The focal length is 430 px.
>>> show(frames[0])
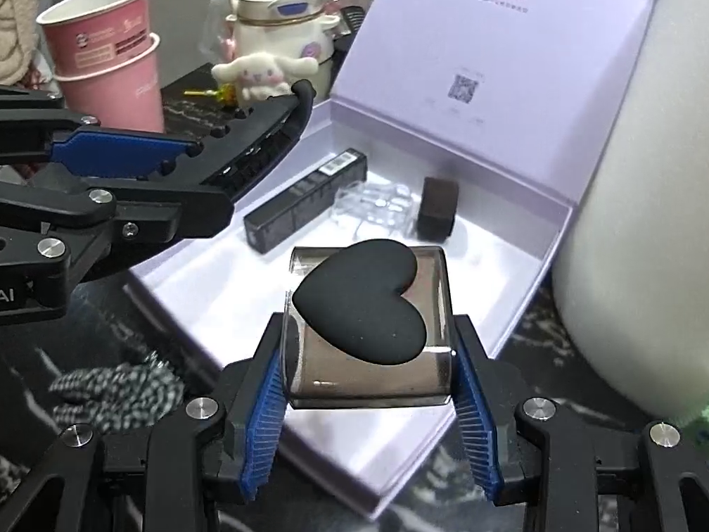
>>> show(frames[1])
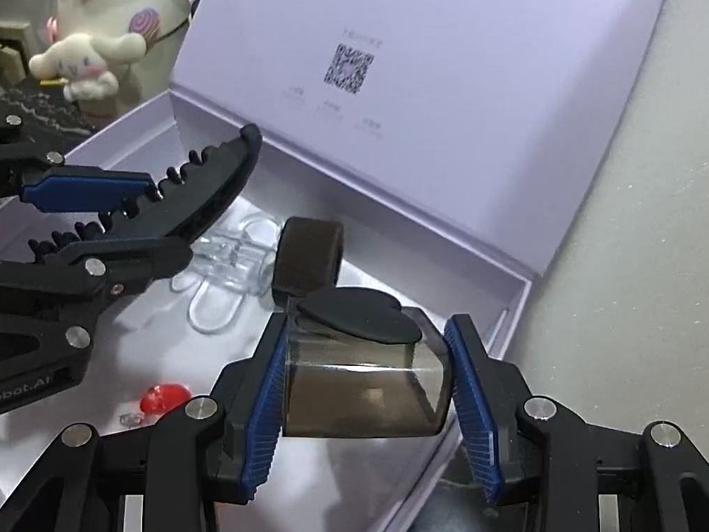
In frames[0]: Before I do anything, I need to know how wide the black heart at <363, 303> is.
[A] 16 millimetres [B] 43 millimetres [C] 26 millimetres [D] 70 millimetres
C
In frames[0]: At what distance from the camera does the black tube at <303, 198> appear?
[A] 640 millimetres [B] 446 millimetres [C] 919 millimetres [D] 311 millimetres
D
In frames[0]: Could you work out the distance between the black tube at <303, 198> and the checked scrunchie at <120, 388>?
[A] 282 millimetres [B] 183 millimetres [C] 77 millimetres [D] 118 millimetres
B
